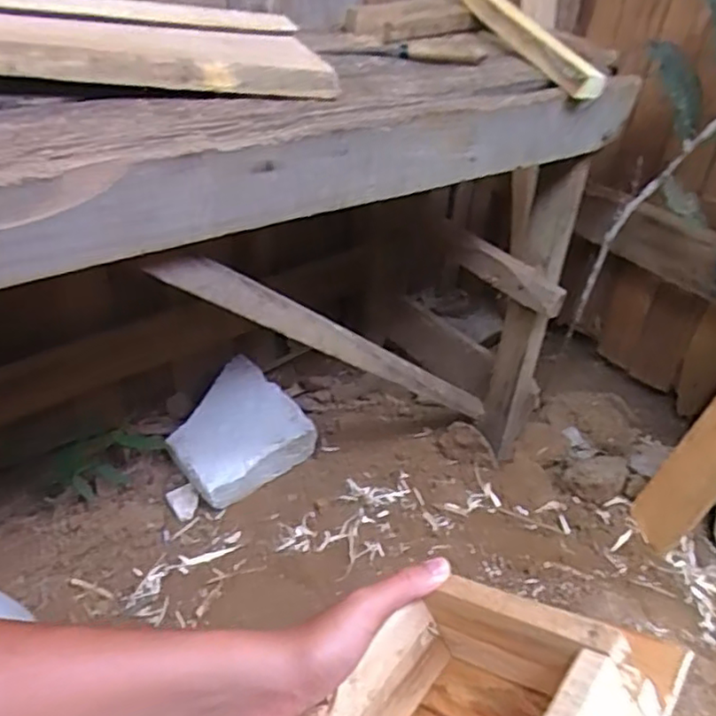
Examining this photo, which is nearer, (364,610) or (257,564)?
(364,610)

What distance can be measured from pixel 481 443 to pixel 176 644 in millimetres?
768

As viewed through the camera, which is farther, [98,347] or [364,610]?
[98,347]

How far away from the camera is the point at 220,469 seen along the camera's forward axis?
0.977 m

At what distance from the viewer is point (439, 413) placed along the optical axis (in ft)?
3.837

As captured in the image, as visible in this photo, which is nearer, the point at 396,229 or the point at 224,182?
the point at 224,182

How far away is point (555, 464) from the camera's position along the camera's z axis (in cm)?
108.4

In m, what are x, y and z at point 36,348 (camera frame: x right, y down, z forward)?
(-0.444, -0.013, 0.898)

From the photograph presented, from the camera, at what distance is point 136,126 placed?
0.478 m

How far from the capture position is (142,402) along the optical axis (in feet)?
3.573

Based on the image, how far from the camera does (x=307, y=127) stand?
535mm

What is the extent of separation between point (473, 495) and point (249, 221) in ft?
2.092

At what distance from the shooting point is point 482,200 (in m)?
1.259

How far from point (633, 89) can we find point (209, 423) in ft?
2.469

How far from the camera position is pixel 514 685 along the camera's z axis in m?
0.395

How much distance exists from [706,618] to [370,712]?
24.77 inches

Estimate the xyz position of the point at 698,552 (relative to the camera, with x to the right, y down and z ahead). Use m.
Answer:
(0.483, 0.276, 0.921)

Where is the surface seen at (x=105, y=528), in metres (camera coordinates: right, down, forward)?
(-0.352, 0.238, 0.908)

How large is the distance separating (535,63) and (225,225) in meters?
0.436

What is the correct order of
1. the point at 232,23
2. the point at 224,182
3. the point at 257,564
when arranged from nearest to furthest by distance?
1. the point at 224,182
2. the point at 232,23
3. the point at 257,564

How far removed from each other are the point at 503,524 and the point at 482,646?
1.929 ft

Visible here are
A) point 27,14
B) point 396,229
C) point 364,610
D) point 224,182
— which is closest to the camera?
point 364,610

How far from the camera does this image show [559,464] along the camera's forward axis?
108.2cm
